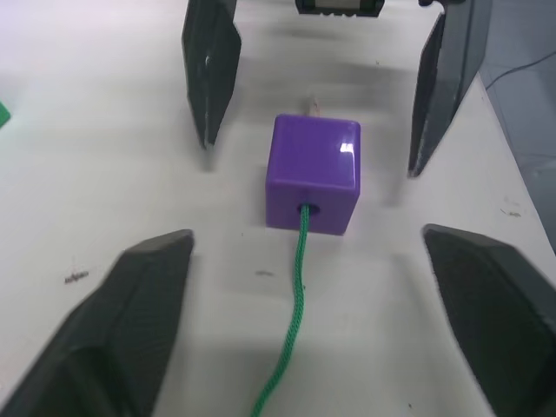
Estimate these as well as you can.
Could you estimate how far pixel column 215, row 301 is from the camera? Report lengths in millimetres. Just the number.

106

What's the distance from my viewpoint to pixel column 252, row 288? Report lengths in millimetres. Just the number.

108

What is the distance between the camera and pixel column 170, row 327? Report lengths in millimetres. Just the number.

82

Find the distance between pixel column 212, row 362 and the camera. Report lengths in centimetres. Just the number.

9.6

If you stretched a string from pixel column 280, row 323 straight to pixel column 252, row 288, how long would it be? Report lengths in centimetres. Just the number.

1.4

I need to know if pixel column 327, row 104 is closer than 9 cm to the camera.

no

